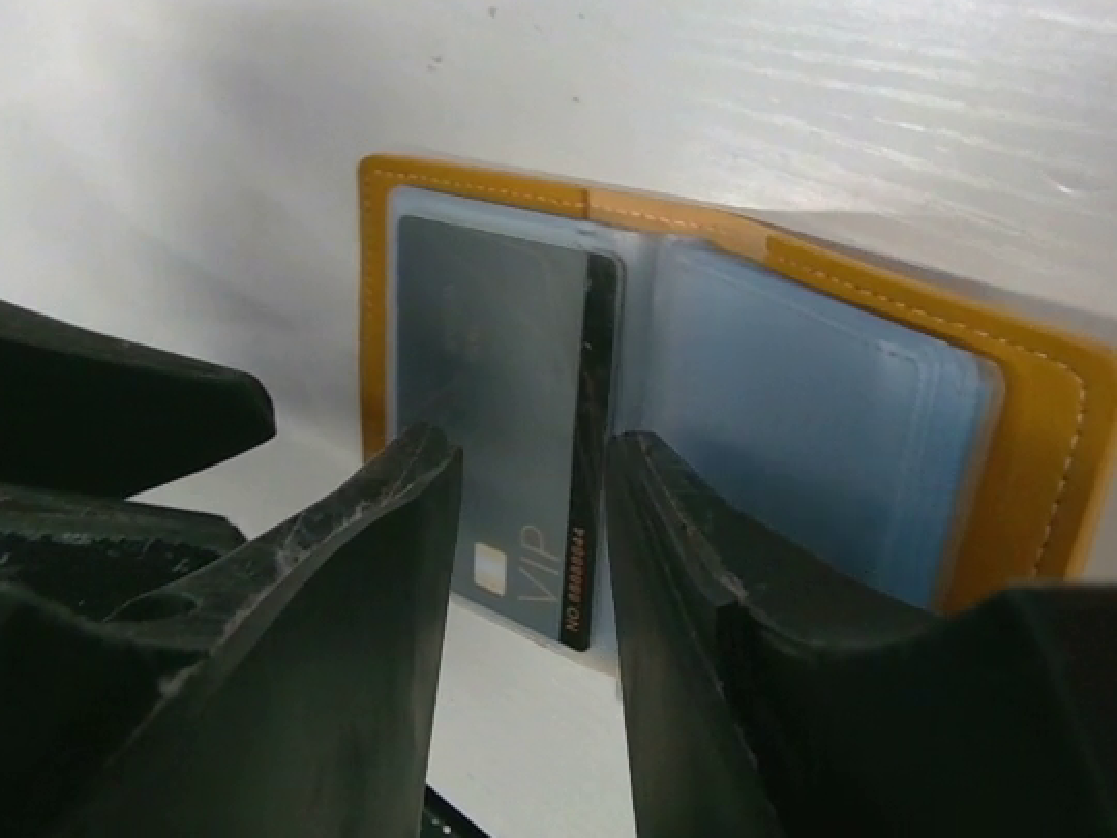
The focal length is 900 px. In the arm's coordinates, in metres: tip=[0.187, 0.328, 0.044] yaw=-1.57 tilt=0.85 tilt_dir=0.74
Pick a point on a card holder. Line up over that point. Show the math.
Card holder: at (900, 419)
Where the gripper would land: (610, 405)
Gap right in the picture ≈ 0.053 m
Gap up in the picture ≈ 0.011 m
Picture right, in the arm's axes = (cos(yaw), sin(yaw)) = (cos(-1.57), sin(-1.57)) = (0.001, -1.000)
Picture up, in the arm's axes = (-sin(yaw), cos(yaw)) = (1.000, 0.001)
Move = gap right * picture right + gap up * picture up = 0.053 * (0.001, -1.000) + 0.011 * (1.000, 0.001) = (0.011, -0.053) m
New position = tip + move = (0.187, 0.328) + (0.011, -0.053) = (0.198, 0.275) m
Distance to move = sqrt(0.011^2 + (-0.053)^2) = 0.054 m
Lined up already (within 0.02 m)? 0.054 >= 0.02, so no
